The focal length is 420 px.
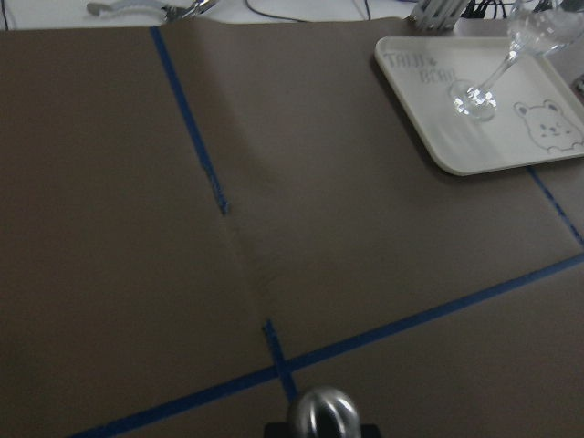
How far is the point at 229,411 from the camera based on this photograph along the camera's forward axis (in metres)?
0.29

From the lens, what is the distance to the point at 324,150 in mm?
399

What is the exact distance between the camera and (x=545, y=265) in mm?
418

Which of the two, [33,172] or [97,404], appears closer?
[97,404]

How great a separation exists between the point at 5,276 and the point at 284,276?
19.6cm

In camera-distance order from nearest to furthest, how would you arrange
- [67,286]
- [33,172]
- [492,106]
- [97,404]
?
[97,404] → [67,286] → [33,172] → [492,106]

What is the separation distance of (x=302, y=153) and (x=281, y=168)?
2.7cm

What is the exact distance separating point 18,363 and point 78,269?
0.07 metres

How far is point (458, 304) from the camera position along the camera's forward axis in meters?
0.37

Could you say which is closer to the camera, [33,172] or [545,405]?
[33,172]

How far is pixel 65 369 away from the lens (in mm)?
276

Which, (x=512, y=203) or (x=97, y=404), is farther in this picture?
(x=512, y=203)

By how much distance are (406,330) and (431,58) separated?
1.092 feet

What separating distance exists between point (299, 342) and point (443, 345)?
0.410 ft

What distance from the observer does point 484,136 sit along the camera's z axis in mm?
472

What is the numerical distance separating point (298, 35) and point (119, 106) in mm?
207

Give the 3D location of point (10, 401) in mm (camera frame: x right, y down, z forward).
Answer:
(-175, 112, 262)

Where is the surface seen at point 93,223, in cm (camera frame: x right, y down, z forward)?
(-14.9, 0.1, 31.7)

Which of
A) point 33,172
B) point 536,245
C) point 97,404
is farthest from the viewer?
point 536,245

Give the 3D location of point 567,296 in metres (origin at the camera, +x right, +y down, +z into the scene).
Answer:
(0.266, 0.072, 0.409)

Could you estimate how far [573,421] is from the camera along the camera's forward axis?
1.175 feet

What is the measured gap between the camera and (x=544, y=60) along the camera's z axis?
56.3 centimetres

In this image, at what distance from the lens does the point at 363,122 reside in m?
0.43
